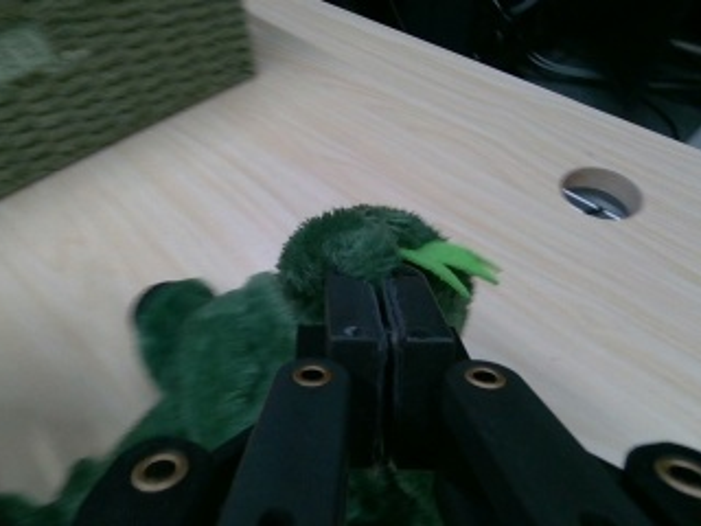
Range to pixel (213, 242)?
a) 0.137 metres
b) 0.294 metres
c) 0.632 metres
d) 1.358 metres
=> b
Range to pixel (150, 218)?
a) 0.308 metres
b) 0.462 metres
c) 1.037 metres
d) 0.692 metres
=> a
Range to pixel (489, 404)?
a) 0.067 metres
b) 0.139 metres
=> a
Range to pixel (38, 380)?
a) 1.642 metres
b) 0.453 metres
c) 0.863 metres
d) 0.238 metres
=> d
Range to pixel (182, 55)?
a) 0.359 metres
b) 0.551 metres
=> a
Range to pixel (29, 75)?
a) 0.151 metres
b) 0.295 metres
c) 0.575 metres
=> b
